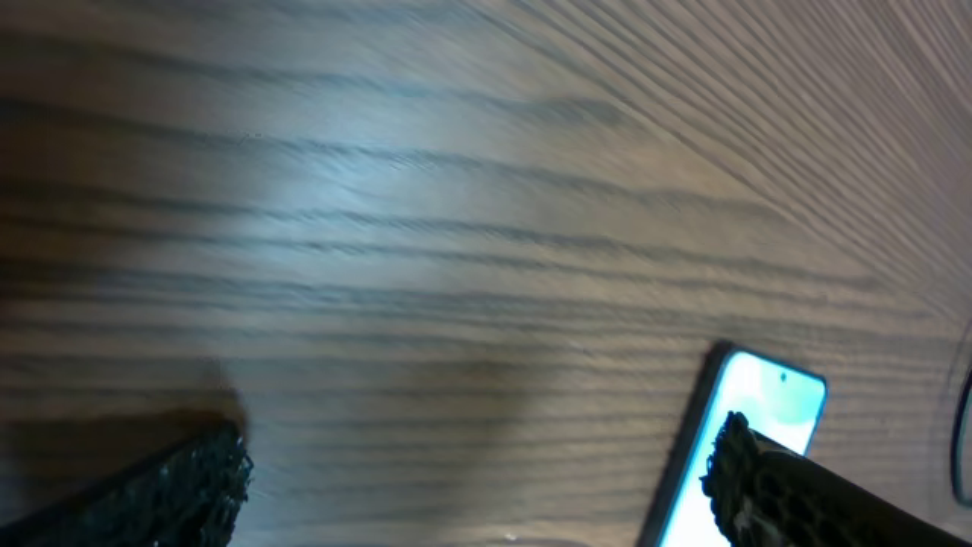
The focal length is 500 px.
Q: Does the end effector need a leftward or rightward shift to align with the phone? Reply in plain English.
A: The phone? right.
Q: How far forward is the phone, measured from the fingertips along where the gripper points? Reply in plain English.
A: 7 cm.
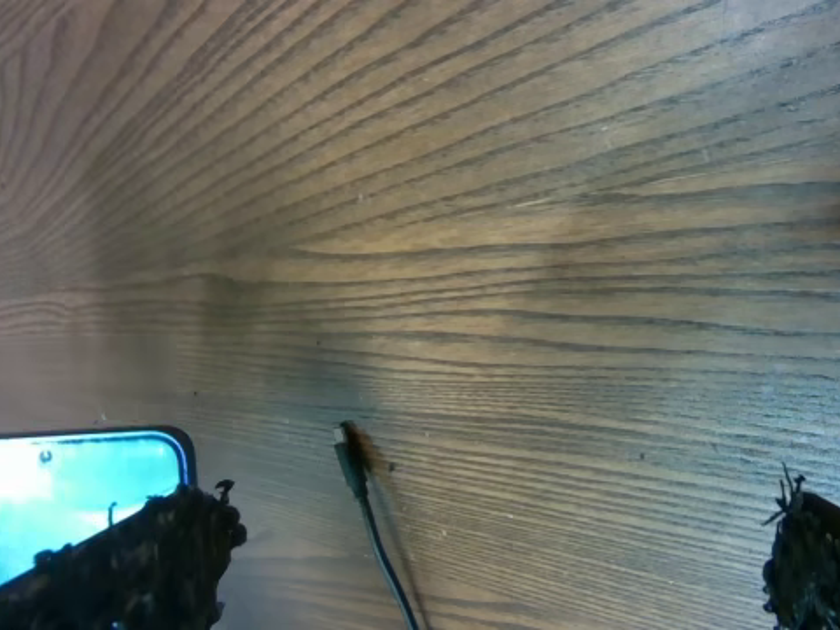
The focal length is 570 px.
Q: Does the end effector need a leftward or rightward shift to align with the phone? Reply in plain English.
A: The phone? left.
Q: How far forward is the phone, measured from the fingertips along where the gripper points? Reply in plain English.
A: 6 cm.
